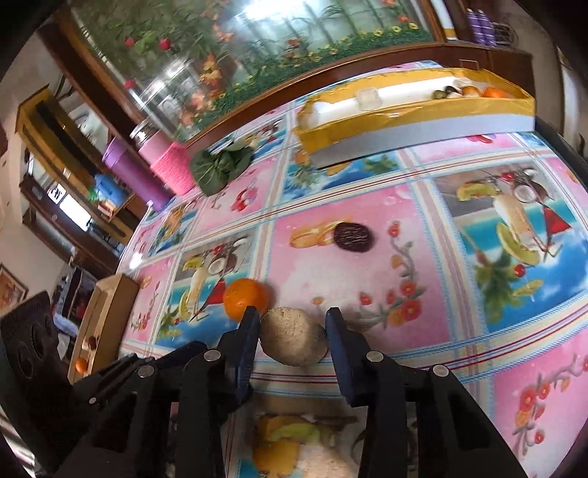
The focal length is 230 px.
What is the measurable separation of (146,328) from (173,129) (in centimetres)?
146.0

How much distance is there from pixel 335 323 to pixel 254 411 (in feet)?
0.271

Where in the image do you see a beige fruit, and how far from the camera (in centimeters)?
[294, 340], 10.9 centimeters

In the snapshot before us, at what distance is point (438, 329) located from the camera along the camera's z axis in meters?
0.097

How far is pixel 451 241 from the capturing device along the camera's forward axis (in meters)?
0.119

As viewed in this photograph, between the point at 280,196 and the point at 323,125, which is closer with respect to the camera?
the point at 323,125

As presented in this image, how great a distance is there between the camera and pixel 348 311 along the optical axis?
0.131 m

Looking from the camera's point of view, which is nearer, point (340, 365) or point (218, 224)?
point (340, 365)

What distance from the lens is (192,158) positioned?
32.6 cm

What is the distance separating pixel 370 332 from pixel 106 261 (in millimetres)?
4119

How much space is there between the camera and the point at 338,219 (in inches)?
6.98

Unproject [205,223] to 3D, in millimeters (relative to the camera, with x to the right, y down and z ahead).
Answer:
(-116, -41, 292)

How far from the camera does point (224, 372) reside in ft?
0.240

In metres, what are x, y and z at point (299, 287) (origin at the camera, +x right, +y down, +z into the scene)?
(0.006, 0.024, 0.159)

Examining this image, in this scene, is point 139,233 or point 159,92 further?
point 159,92

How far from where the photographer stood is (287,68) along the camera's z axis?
0.890 metres

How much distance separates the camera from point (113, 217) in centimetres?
156.6

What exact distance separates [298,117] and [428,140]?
6.14 inches
